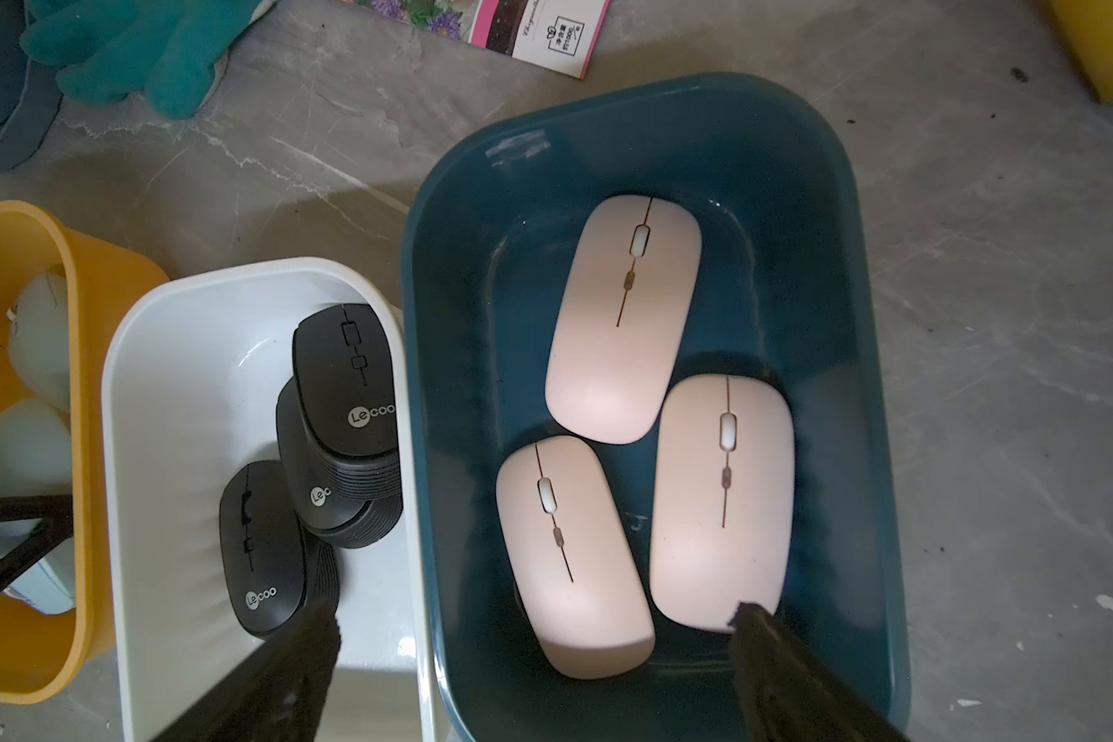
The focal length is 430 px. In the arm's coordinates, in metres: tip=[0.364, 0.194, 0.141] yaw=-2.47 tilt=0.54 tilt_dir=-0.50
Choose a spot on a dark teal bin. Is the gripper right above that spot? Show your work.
Dark teal bin: at (719, 144)
Where the gripper would land: (571, 504)
Offset right in the image: about 0.061 m
Offset up in the image: about 0.142 m
Image right, in the arm's axes = (cos(yaw), sin(yaw)) = (cos(-2.47), sin(-2.47)) = (-0.783, -0.622)
Image up, in the arm's axes = (-sin(yaw), cos(yaw)) = (0.622, -0.783)
Move = offset right * image right + offset up * image up = 0.061 * (-0.783, -0.622) + 0.142 * (0.622, -0.783) = (0.041, -0.149) m
New position = tip + move = (0.364, 0.194) + (0.041, -0.149) = (0.405, 0.045) m
Distance to move = sqrt(0.041^2 + (-0.149)^2) = 0.155 m
Lined up (within 0.02 m)? 0.155 >= 0.02, so no
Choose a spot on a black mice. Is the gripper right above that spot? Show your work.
Black mice: at (279, 566)
Where the gripper would land: (571, 504)
Offset right in the image: about -0.155 m
Offset up in the image: about -0.039 m
Image right, in the arm's axes = (cos(yaw), sin(yaw)) = (cos(-2.47), sin(-2.47)) = (-0.783, -0.622)
Image up, in the arm's axes = (-sin(yaw), cos(yaw)) = (0.622, -0.783)
Move = offset right * image right + offset up * image up = -0.155 * (-0.783, -0.622) + (-0.039) * (0.622, -0.783) = (0.097, 0.127) m
New position = tip + move = (0.364, 0.194) + (0.097, 0.127) = (0.461, 0.321) m
Distance to move = sqrt(0.097^2 + 0.127^2) = 0.160 m
Lined up (within 0.02 m)? 0.160 >= 0.02, so no
